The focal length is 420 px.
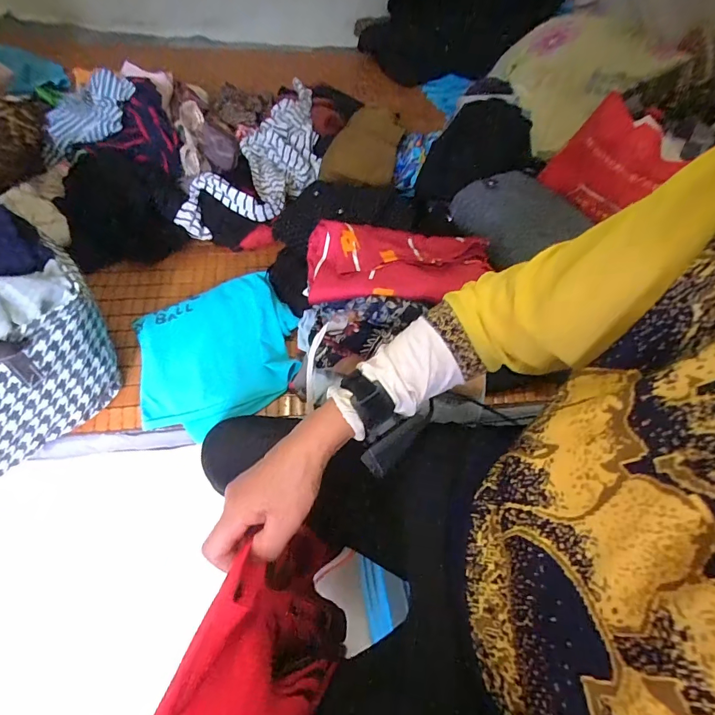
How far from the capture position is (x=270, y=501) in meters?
0.356

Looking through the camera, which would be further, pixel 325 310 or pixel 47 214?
pixel 47 214

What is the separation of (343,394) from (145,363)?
1.355 ft

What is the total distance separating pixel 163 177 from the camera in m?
0.804

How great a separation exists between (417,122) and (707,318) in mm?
1290

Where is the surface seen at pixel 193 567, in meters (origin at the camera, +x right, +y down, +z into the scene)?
(-0.371, 0.473, 0.938)

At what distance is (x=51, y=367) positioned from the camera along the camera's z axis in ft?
1.672

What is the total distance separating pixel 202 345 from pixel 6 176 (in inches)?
20.70

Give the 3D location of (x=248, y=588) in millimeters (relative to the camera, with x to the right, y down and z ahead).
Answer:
(-91, 192, 345)

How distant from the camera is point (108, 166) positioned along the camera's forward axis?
831 mm

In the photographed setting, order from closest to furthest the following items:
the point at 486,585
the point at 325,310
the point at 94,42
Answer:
the point at 486,585
the point at 325,310
the point at 94,42

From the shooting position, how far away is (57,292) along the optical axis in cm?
48.6

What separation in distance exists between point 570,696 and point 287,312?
57.8 centimetres

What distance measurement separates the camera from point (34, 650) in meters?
0.846

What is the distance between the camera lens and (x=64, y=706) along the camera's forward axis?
80.4 centimetres

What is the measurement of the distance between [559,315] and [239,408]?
0.473 meters

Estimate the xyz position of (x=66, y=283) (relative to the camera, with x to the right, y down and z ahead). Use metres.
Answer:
(-0.347, -0.088, 0.496)

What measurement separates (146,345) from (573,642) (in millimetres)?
648

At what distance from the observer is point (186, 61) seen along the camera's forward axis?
4.610ft

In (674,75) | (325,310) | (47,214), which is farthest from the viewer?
(674,75)

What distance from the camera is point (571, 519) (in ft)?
0.852

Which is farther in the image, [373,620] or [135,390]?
[373,620]

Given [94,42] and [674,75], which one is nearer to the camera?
[674,75]
